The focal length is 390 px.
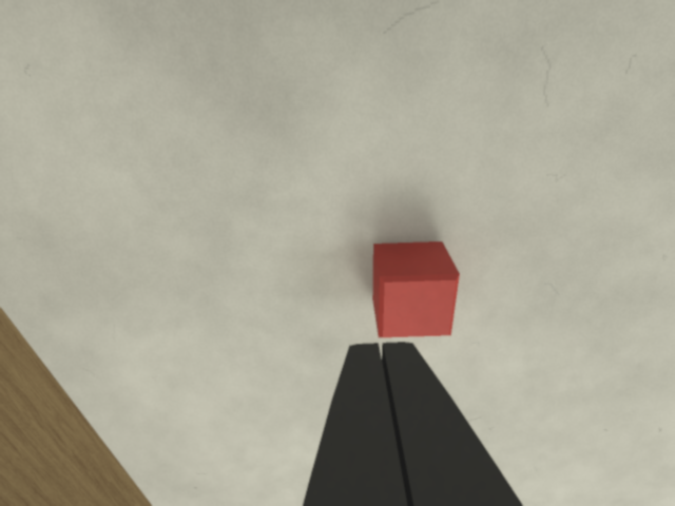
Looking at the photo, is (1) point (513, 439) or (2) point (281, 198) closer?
(2) point (281, 198)

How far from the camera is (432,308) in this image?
132 mm

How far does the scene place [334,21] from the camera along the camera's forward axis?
11.4 centimetres

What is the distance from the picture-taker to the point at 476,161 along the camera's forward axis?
134 millimetres

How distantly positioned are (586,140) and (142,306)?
17.8cm

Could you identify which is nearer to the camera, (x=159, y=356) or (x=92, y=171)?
(x=92, y=171)

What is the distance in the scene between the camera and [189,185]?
13.7 centimetres

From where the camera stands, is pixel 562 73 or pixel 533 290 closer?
pixel 562 73

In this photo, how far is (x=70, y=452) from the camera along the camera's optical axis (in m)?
1.692

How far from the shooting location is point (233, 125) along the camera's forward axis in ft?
0.419

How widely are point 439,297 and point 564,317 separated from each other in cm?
7.5

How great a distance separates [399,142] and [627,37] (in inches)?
2.86

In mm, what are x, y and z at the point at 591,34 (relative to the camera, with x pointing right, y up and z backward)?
(75, 65, -116)

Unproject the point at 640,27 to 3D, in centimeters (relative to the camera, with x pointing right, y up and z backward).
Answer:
(9.0, 6.6, -11.5)

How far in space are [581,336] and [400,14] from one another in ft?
0.497

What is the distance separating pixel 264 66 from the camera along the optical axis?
0.392 ft

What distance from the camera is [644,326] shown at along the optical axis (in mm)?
170
